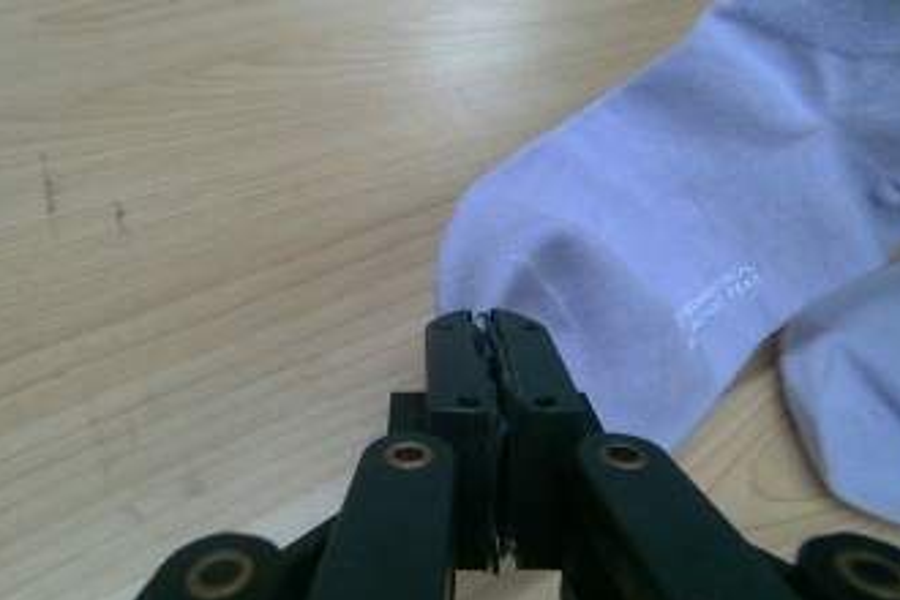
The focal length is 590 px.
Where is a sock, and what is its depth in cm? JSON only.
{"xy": [735, 184], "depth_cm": 16.0}
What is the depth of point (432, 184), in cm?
22.1
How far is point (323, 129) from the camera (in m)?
0.230
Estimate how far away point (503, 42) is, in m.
0.267
